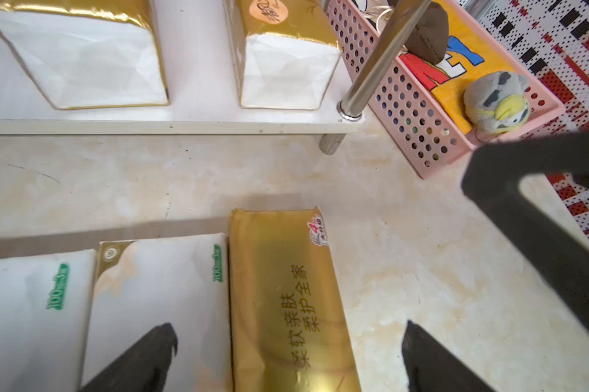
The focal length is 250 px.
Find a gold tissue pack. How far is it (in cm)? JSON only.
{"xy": [294, 367], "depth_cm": 14.8}
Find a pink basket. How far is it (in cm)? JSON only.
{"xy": [425, 133], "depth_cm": 32.8}
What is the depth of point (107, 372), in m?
0.07
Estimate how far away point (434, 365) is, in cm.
7.2
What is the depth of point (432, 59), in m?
0.35
